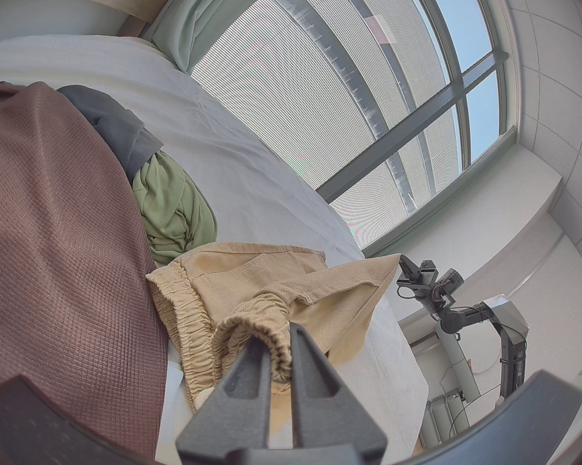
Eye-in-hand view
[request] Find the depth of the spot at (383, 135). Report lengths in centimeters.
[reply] 135.2cm.
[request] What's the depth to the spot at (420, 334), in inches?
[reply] 77.9in.
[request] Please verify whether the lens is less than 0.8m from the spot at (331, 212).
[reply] No.
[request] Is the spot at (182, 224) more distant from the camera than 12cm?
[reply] Yes.
